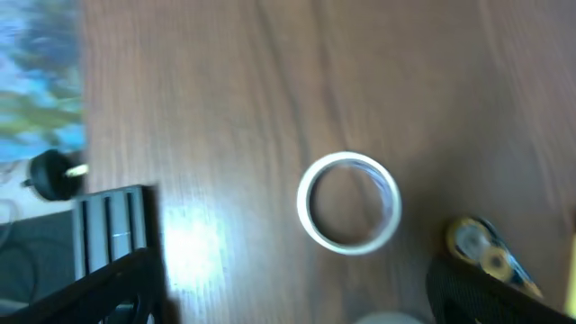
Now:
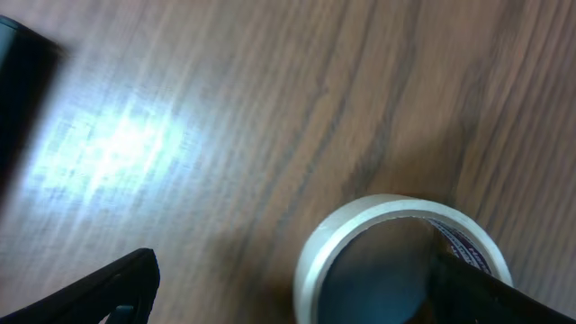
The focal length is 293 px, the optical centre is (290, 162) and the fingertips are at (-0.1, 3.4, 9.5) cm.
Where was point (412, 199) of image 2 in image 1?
[330, 154]
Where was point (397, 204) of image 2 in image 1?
[325, 160]
